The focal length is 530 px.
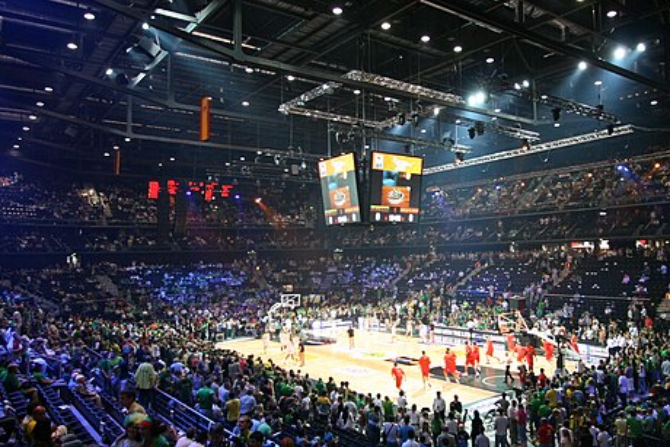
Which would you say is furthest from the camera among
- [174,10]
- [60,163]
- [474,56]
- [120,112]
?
[60,163]

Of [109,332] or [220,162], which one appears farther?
[220,162]

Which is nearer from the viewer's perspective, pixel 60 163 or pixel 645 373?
pixel 645 373

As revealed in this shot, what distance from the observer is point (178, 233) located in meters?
44.3

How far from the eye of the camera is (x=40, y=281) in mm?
34781

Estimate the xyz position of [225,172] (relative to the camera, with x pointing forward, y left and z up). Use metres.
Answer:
(43.63, 8.38, 4.01)

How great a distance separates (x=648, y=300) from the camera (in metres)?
24.0

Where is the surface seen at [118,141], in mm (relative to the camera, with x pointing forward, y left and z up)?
(34916, 12956, 4976)

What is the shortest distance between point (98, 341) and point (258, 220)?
28.8 m

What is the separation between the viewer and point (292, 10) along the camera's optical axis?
14.4 meters

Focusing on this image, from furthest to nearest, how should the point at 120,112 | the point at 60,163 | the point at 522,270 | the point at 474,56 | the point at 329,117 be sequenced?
the point at 60,163, the point at 522,270, the point at 120,112, the point at 329,117, the point at 474,56

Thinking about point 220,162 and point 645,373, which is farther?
point 220,162

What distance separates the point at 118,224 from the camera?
4098 centimetres

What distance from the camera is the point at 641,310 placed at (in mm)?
23428

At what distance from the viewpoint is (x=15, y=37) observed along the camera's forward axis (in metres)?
16.8

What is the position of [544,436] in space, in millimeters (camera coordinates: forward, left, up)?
(10050, -4245, -4317)

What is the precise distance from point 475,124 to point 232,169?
2637cm

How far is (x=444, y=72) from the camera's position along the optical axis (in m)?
18.6

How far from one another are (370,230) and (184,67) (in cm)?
3158

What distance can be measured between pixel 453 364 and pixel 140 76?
47.6ft

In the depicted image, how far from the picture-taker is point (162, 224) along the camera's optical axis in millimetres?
42946

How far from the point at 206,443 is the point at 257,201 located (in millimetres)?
41833

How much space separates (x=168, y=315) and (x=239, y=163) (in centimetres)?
1487
